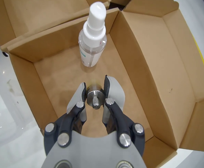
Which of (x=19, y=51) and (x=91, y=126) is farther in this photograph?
(x=91, y=126)

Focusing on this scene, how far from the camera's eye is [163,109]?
0.548 feet

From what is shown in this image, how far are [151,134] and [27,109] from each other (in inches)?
12.88

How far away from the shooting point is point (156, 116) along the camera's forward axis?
7.67 inches

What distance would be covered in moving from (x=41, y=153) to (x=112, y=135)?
24.0 cm

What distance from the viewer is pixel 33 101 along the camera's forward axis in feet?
0.432

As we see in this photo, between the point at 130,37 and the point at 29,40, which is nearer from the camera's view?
the point at 29,40

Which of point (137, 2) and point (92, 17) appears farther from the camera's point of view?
point (137, 2)

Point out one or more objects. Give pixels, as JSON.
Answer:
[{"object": "clear spray bottle", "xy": [92, 38]}, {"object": "threaded stud", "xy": [93, 98]}]

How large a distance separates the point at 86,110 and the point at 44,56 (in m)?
0.162

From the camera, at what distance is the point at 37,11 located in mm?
183

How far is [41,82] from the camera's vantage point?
0.598ft

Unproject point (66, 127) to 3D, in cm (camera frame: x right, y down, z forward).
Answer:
(-2.8, 3.5, 6.3)

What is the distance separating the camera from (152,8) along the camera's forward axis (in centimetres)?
18.3

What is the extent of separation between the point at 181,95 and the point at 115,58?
0.644 ft

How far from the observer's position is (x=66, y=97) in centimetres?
19.1

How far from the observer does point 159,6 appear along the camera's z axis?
19.0 cm

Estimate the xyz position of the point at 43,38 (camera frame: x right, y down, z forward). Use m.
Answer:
(-0.103, -0.079, 0.133)
